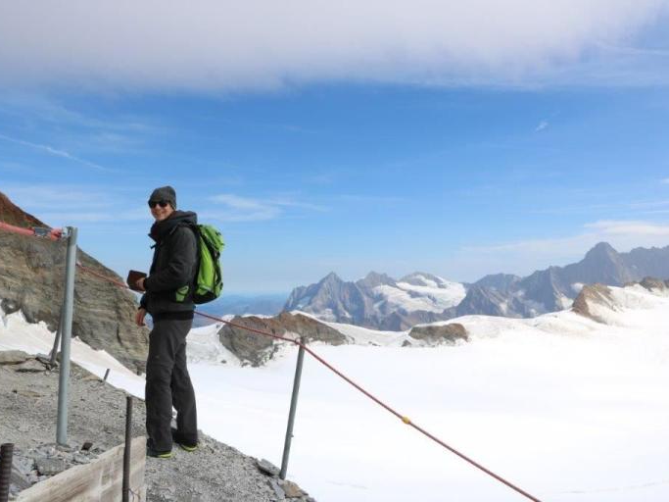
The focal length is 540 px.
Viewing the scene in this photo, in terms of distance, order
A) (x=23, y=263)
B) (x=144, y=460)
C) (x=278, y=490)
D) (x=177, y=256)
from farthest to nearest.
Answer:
(x=23, y=263) > (x=278, y=490) > (x=177, y=256) > (x=144, y=460)

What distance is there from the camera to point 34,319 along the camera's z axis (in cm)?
1322

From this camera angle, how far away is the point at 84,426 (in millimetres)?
5581

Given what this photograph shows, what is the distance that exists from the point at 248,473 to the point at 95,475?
2.96 meters

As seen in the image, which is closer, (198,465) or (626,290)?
(198,465)

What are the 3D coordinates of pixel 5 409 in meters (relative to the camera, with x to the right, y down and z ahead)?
(-3.36, 1.62, 5.59)

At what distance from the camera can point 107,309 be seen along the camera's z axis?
1510 centimetres

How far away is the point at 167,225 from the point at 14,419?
251cm

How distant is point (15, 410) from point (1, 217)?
1072 cm

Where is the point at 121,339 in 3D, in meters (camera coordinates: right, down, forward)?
(-5.78, 2.41, 14.80)

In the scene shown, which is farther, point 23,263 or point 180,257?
point 23,263

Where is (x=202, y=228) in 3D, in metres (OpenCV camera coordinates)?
(-1.20, -0.20, 4.91)

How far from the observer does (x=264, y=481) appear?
18.6ft

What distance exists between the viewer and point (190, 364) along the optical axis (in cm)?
2301

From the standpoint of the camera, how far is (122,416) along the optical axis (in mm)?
6416

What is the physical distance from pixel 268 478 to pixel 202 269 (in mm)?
2519

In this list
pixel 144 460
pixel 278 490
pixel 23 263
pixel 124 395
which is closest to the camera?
pixel 144 460

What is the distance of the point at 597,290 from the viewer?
49.4m

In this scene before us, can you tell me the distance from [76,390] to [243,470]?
2.96 m

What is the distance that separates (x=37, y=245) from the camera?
14.7m

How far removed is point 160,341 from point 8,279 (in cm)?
1066

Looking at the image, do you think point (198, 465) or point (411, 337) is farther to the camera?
point (411, 337)

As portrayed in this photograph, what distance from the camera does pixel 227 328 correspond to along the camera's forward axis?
2666cm
